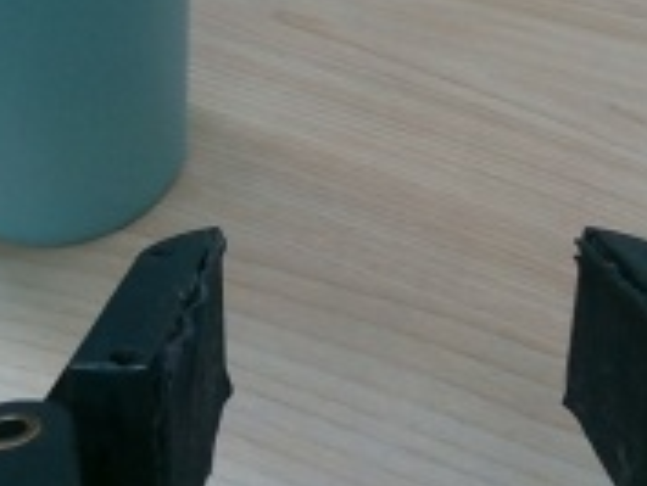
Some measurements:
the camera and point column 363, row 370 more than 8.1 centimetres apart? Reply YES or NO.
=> YES
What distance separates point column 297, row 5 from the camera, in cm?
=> 27.9
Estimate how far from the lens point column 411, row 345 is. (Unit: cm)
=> 19.5
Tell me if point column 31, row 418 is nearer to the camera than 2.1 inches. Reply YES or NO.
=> NO
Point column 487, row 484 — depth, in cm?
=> 17.4
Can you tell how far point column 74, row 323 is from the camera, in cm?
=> 19.5
